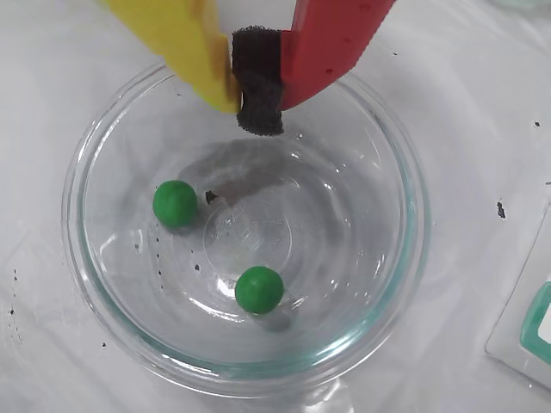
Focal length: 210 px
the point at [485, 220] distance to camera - 16.2 cm.
